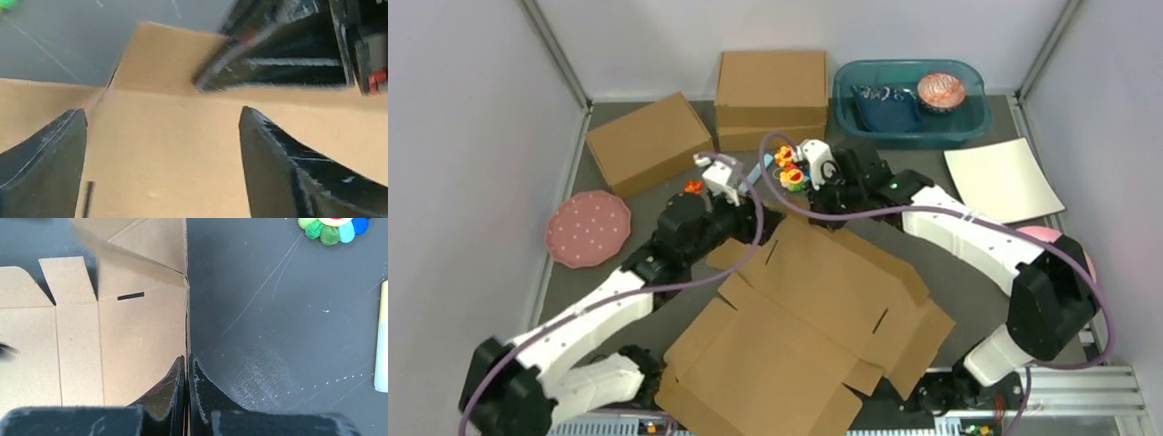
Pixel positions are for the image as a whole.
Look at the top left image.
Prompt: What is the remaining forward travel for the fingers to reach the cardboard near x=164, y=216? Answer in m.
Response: ~0.021m

